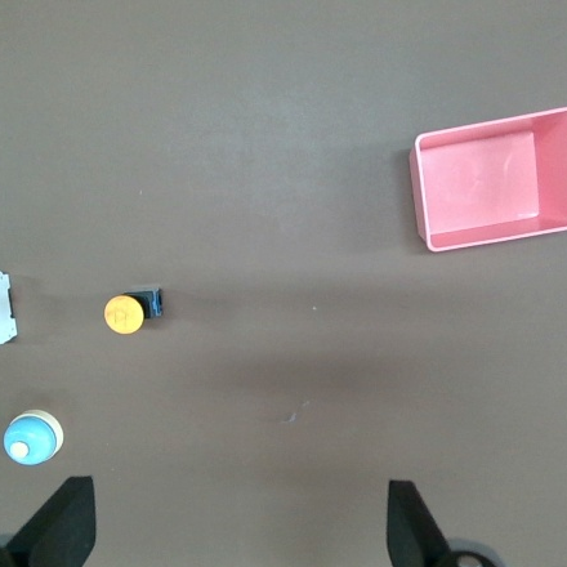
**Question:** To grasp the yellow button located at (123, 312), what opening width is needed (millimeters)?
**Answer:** 39 mm.

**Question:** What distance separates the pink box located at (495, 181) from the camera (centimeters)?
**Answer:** 52.1 cm.

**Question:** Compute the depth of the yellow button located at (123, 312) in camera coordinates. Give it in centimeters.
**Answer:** 49.5 cm.

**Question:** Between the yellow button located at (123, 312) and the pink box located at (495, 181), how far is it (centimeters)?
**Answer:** 40.7 cm.

